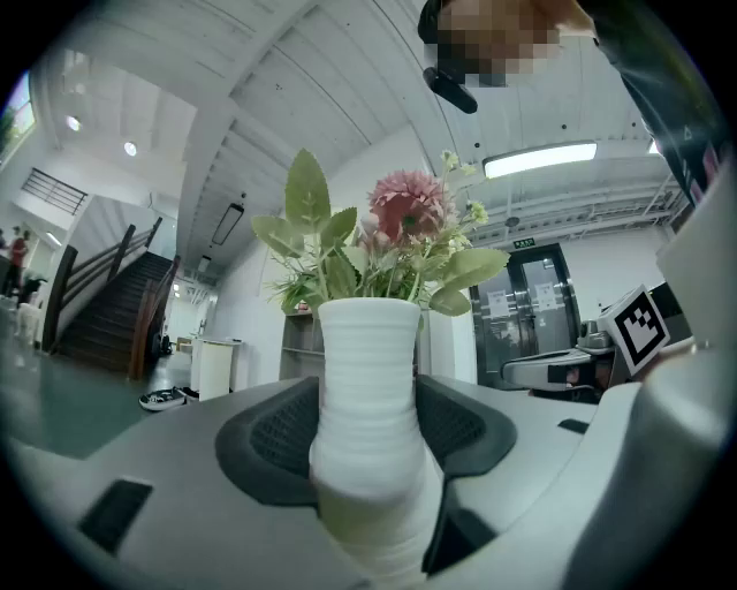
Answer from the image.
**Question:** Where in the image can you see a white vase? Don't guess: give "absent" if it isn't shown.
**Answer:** (369,382)

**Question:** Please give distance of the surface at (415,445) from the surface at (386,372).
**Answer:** About 4.2 centimetres

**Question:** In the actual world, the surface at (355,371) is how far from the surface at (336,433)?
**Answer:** About 3.4 centimetres

